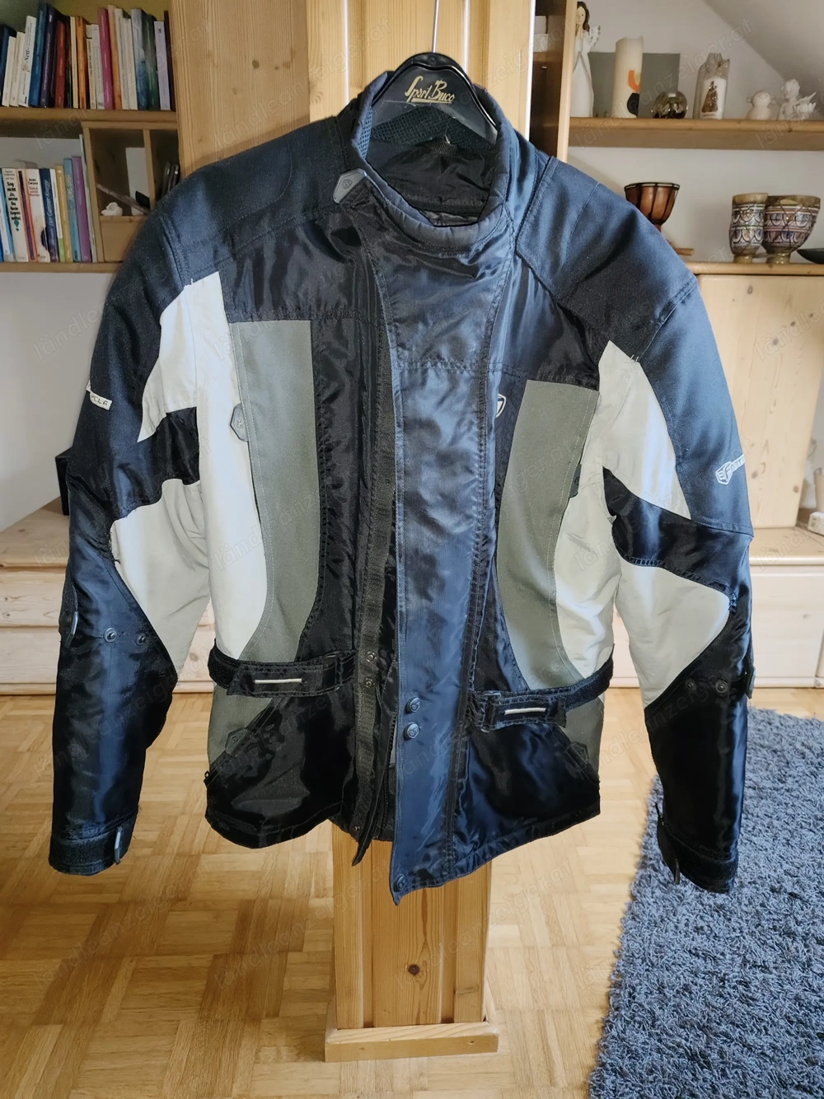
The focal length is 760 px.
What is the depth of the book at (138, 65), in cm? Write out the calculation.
Edge pixels: (136, 8), (143, 110)
Actual span ≈ 26.0 cm
Span in pixels = √((143 − 136)² + (110 − 8)²) = 102 px
Distance = focal length × actual span / span in pixels = 760 × 26.0 / 102 = 193.7 cm
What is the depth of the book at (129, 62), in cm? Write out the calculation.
Edge pixels: (125, 15), (130, 109)
Actual span ≈ 23.8 cm
Span in pixels = √((130 − 125)² + (109 − 15)²) = 94 px
Distance = focal length × actual span / span in pixels = 760 × 23.8 / 94 = 192.4 cm
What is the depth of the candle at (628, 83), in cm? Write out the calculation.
Edge pixels: (630, 38), (624, 118)
Actual span ≈ 21.3 cm
Span in pixels = √((630 − 624)² + (118 − 38)²) = 80 px
Distance = focal length × actual span / span in pixels = 760 × 21.3 / 80 = 202.3 cm
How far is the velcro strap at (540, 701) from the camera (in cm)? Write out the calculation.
Edge pixels: (469, 720), (608, 686)
Actual span ≈ 15.8 cm
Span in pixels = √((608 − 469)² + (720 − 686)²) = 143 px
Distance = focal length × actual span / span in pixels = 760 × 15.8 / 143 = 84.0 cm
